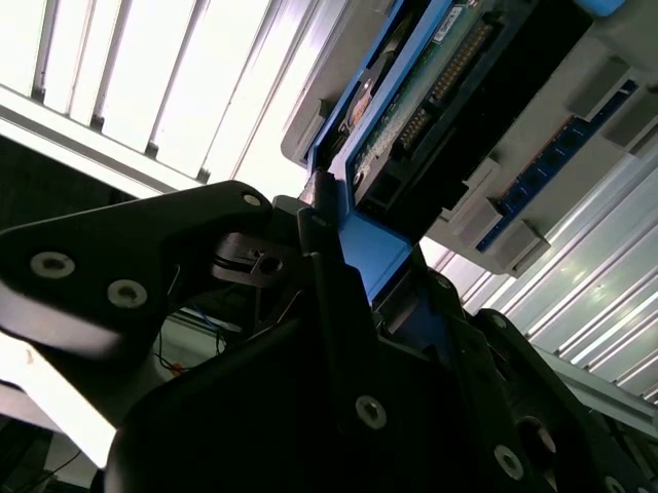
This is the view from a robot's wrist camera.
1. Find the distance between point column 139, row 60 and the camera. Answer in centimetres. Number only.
26.0
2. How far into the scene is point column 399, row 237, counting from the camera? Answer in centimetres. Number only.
12.7
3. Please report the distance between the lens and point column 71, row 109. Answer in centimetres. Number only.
27.8
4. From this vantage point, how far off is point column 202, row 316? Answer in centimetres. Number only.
117.9
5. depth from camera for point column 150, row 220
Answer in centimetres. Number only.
8.6
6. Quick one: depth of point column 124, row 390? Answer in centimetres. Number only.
6.6
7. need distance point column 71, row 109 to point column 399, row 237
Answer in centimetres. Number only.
26.6
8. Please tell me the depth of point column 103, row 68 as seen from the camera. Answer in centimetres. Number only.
26.3
